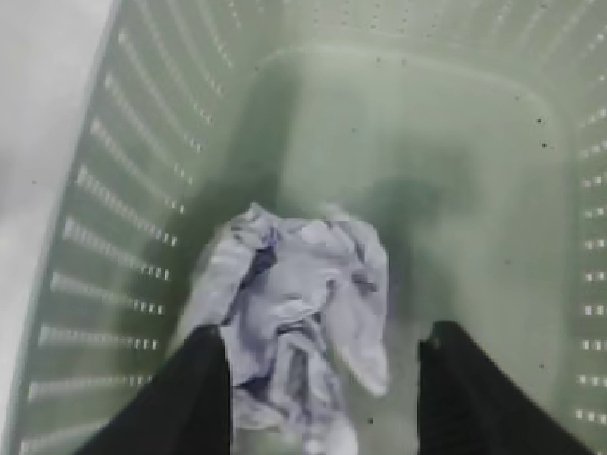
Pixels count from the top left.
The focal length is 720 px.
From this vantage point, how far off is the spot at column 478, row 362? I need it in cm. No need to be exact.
Its depth is about 10 centimetres.
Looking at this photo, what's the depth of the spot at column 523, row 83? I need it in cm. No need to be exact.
Estimated at 25 centimetres.
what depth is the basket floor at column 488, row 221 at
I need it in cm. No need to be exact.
Looks like 24 centimetres.
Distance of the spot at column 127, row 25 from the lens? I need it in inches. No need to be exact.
It's 6 inches away.
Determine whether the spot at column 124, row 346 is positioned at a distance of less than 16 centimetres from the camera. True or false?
false
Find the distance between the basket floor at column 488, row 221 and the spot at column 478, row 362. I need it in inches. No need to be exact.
Around 6 inches, point to point.
